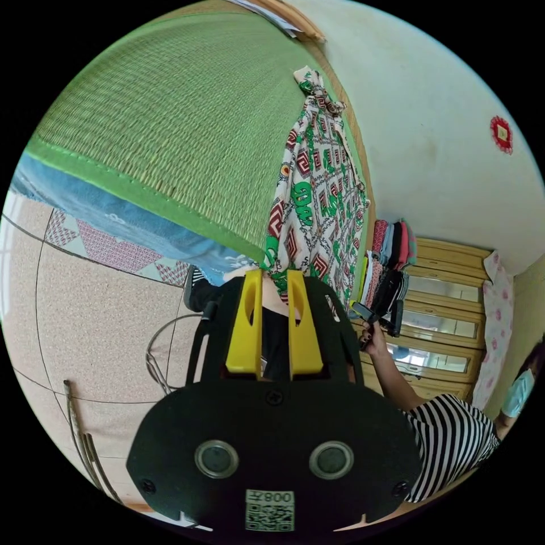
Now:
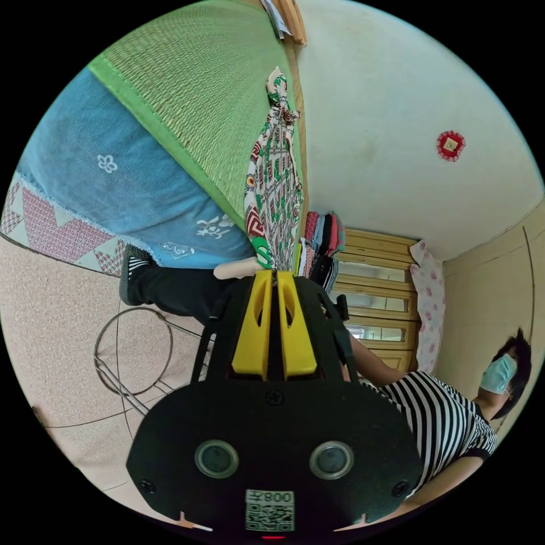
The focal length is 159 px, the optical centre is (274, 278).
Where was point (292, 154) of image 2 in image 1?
[347, 149]
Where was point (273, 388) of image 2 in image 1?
on the gripper
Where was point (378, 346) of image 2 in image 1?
[440, 376]
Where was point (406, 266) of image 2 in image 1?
[479, 283]
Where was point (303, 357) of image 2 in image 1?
moved
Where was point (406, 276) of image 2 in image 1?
[479, 295]
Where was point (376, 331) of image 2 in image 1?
[440, 359]
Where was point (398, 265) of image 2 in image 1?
[471, 281]
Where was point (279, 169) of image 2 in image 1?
[330, 160]
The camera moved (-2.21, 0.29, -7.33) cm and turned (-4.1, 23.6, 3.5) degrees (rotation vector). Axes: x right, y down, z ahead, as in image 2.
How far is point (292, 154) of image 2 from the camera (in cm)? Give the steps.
Match in image 1: (347, 149)
Lens distortion: too large to triangulate
Depth by eye ≈ 53.6 cm
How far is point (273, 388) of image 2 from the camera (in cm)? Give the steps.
Match in image 1: it moves with the camera, so can't triangulate
Depth by eye ≈ 5.0 cm
